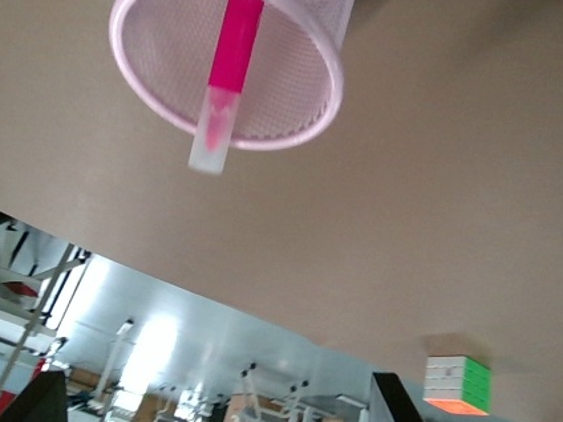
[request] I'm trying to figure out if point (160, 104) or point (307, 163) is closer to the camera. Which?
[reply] point (160, 104)
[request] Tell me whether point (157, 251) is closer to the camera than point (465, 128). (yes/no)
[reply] no
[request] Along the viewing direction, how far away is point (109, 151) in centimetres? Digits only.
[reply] 44.3
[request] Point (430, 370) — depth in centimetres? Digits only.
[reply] 75.3
